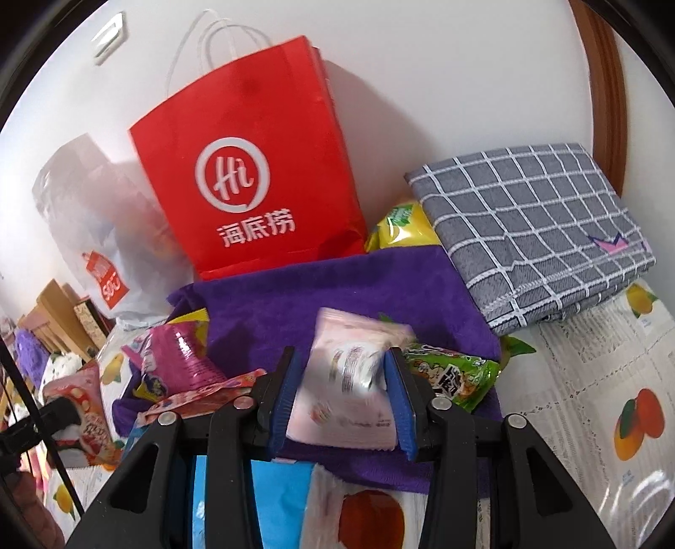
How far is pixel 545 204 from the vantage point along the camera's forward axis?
239mm

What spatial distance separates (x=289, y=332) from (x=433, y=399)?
7.69 inches

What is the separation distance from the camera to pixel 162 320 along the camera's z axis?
1.110 feet

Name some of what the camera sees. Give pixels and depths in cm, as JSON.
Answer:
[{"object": "pale pink packet", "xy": [349, 380], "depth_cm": 10.8}, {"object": "purple towel", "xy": [337, 287], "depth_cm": 28.6}]

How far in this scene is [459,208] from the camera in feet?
0.832

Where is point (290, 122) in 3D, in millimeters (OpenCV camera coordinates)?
(-47, -149, 198)

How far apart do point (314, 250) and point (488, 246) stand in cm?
18.2

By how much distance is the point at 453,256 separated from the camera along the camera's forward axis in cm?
22.6

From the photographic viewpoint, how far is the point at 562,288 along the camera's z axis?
17.0cm

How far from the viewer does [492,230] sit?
230 mm

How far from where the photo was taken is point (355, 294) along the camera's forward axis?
0.901 ft

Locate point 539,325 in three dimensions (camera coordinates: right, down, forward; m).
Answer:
(0.178, 0.035, 0.184)

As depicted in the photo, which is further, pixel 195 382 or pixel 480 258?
pixel 480 258

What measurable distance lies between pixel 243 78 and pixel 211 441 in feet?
0.866

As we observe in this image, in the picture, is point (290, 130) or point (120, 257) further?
point (120, 257)

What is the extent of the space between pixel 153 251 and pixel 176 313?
9.4cm

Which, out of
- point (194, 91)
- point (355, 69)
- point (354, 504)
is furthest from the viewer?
point (355, 69)

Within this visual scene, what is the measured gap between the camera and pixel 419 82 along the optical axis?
0.803 feet
